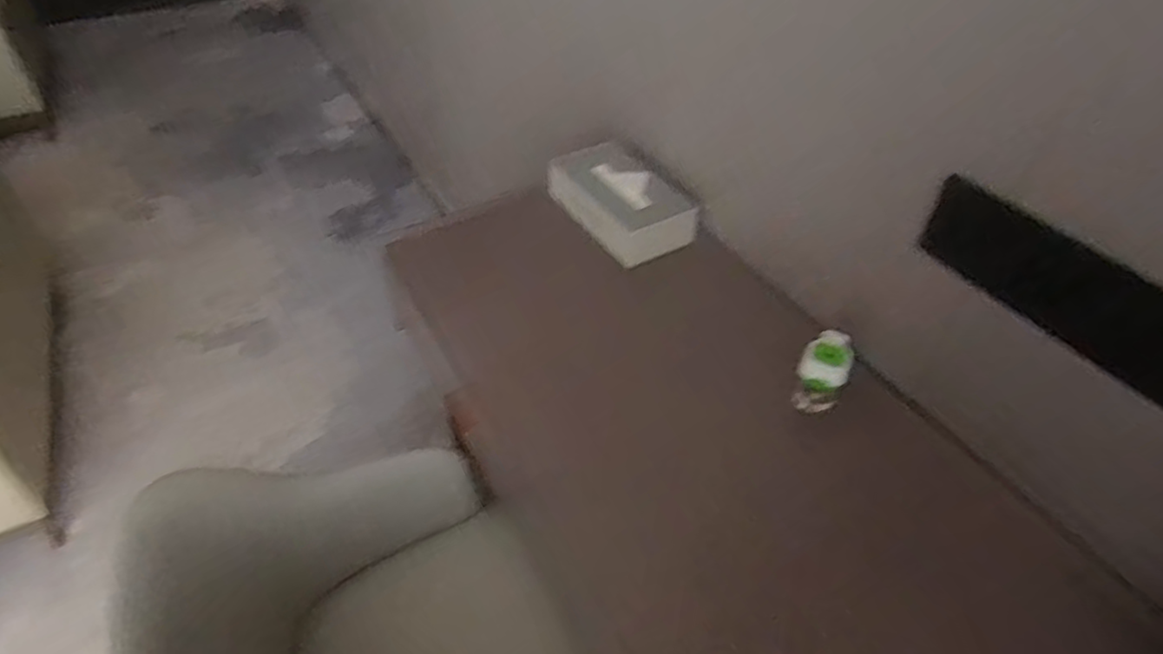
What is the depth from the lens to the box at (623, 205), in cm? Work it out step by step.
Edges: (572, 152), (675, 251)
Actual size across the view ≈ 22.5 cm
Size in pixels = √((675 - 572)² + (251 - 152)²) = 143 px
Focal length ≈ 690 px
Depth = focal length · actual size / size in pixels = 690 · 22.5 / 143 = 108.6 cm
